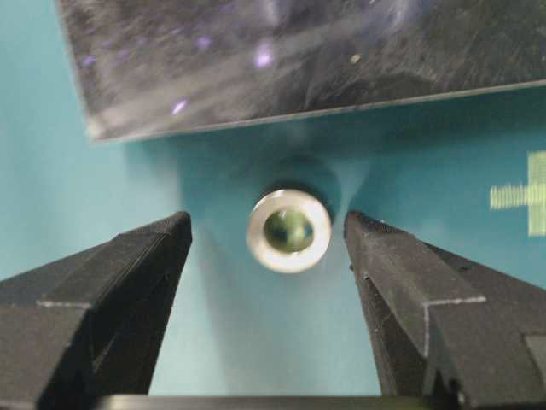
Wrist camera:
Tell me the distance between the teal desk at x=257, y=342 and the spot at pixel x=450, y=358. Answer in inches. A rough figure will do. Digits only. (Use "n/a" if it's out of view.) 4
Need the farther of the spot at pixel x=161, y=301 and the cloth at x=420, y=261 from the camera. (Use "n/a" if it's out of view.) n/a
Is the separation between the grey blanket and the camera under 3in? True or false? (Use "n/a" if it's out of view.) n/a
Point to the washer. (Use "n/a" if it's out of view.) x=289, y=231
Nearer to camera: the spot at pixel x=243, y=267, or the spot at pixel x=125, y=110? spot at pixel x=125, y=110
